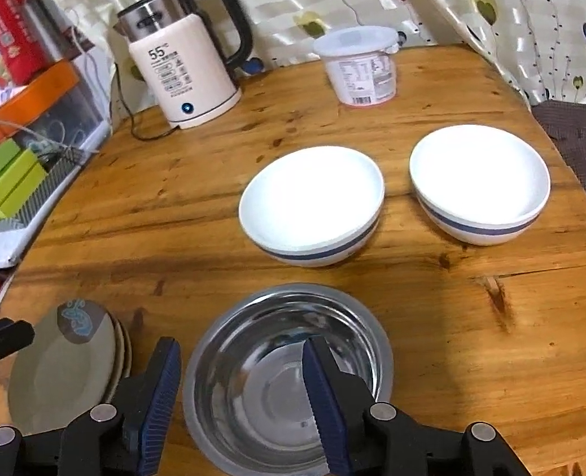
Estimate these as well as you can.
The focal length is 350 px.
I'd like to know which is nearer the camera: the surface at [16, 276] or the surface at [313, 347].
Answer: The surface at [313, 347].
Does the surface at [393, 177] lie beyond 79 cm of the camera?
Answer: No.
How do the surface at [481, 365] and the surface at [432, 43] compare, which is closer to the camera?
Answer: The surface at [481, 365].
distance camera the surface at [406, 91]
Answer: 44.3 cm.
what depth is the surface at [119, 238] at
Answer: 39.7 cm.
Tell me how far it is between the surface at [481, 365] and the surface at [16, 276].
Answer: 61.5 cm.
